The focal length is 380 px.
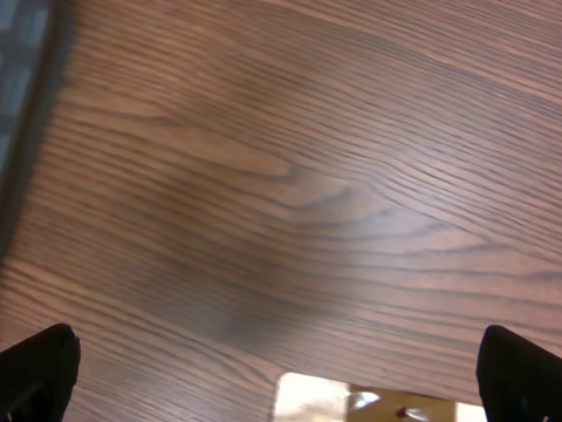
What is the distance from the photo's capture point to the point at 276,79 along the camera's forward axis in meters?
0.235

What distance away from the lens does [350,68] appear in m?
0.232

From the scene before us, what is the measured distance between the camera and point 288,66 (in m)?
0.234

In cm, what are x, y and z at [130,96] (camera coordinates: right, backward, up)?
(-9.5, -23.9, 7.2)

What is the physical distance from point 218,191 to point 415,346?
158 millimetres

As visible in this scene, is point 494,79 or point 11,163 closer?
point 11,163

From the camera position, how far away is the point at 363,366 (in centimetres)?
24.2

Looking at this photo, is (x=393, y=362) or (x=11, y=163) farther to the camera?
(x=393, y=362)

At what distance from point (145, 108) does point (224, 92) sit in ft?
0.168

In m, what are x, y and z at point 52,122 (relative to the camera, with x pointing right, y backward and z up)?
(-0.148, -0.241, 0.057)

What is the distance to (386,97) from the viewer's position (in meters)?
0.233

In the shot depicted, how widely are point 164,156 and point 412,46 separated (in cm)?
16.7

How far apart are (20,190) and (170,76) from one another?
0.387 ft

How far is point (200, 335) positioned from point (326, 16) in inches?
8.46

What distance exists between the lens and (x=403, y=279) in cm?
23.8

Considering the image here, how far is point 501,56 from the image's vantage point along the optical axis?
229 millimetres

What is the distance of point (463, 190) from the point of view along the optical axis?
0.767ft

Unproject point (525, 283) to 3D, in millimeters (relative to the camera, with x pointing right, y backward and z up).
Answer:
(151, -235, -44)

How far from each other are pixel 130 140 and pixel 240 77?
0.080 metres

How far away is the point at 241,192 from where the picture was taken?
0.239 metres
